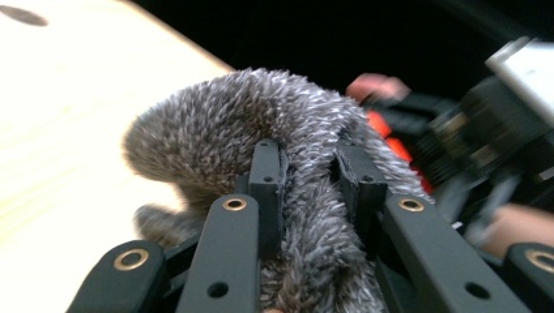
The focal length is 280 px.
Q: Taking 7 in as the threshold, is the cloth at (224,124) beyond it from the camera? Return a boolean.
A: false
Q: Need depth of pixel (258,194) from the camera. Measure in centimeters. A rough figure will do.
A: Its depth is about 8 cm.
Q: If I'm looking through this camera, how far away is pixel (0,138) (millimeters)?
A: Looks like 205 mm.
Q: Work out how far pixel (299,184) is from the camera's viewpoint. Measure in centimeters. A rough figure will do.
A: Around 9 cm.
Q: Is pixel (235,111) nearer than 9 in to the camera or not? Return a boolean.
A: true
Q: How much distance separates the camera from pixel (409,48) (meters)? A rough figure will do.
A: Estimated at 0.92 m.
